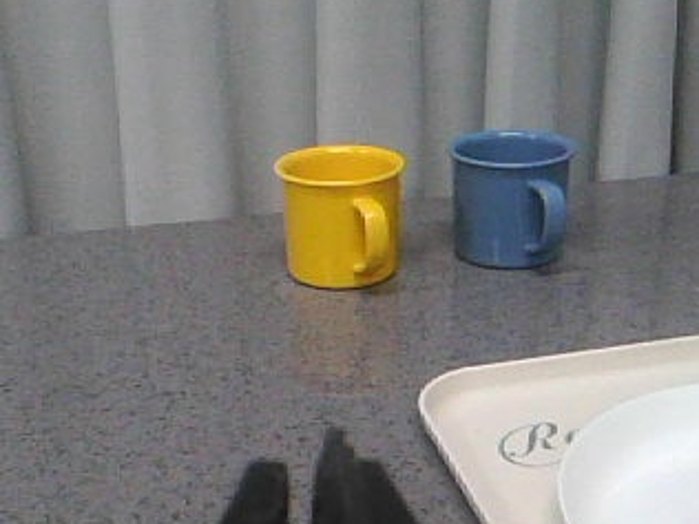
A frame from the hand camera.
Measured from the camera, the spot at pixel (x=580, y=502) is 40.5 centimeters away.
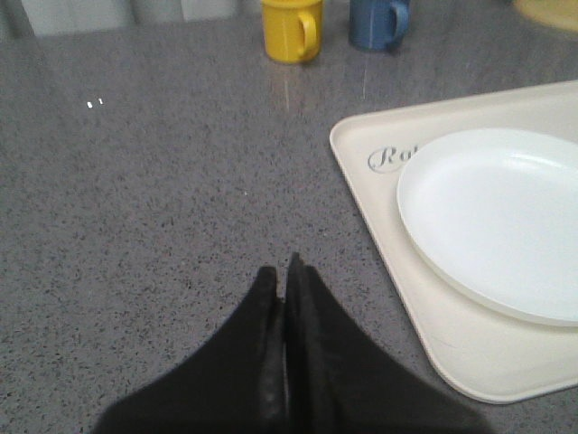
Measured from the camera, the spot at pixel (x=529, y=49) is 54.3 centimeters away.
